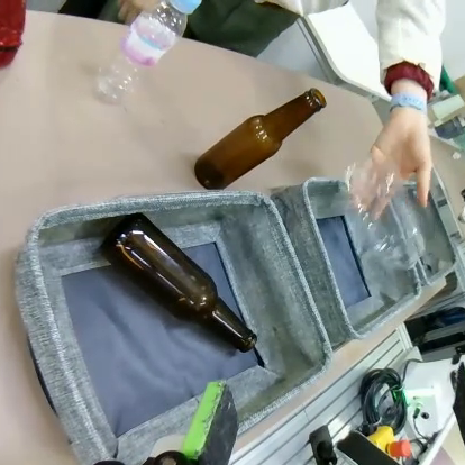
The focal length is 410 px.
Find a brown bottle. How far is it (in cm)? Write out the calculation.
Pixel: (256, 139)
Edges: (247, 119), (272, 155)
Apparent size = sqrt((272 - 247)^2 + (155 - 119)^2) = 44 px
True size: about 5.1 cm
Depth = focal length * true size / apparent size = 410 * 5.1 / 44 = 47.5 cm
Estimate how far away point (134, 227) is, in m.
0.357
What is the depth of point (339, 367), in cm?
61.5
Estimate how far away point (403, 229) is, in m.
0.720
